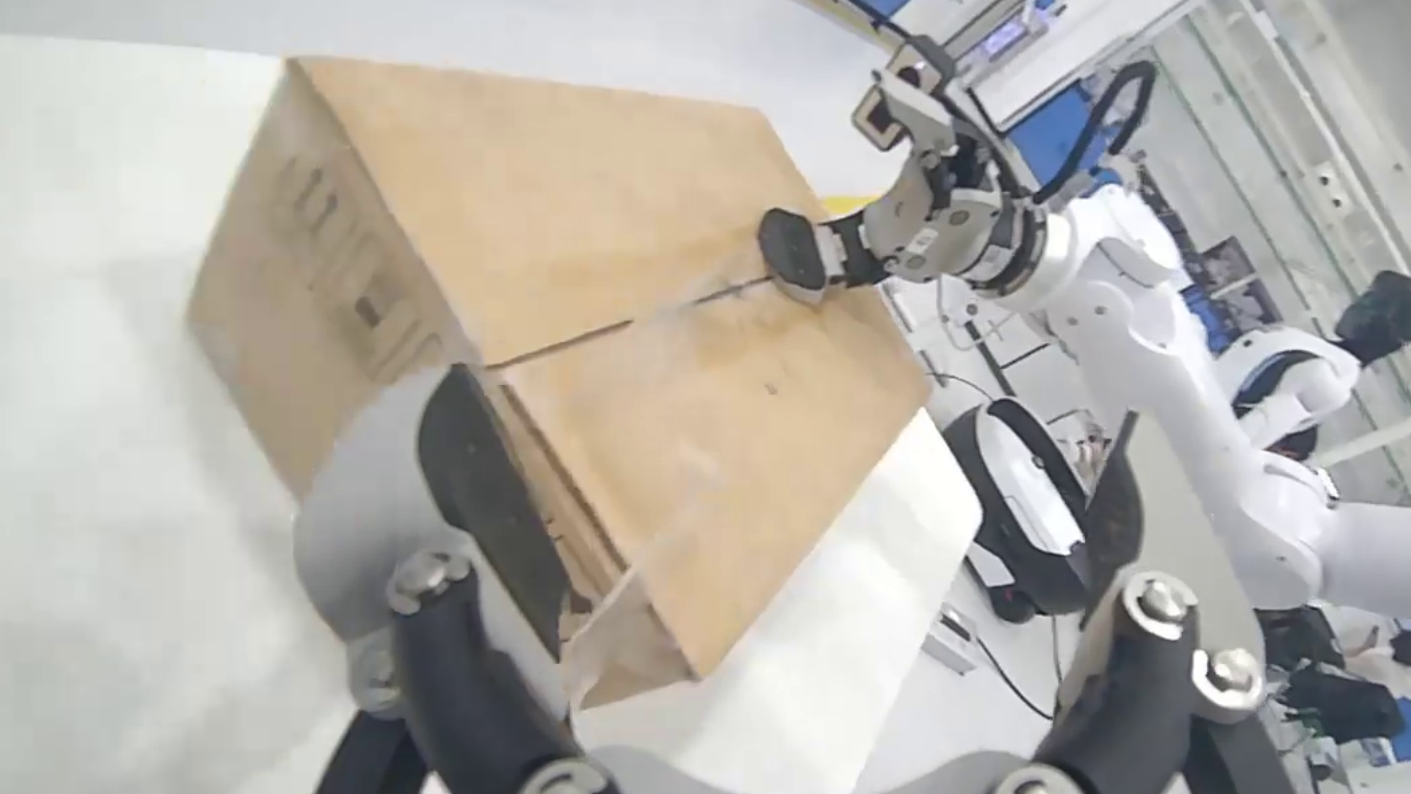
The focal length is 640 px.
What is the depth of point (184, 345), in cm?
26.8
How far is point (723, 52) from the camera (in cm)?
258.0
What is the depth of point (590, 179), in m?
0.273
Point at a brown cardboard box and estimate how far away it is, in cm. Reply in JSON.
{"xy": [405, 220], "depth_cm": 19.4}
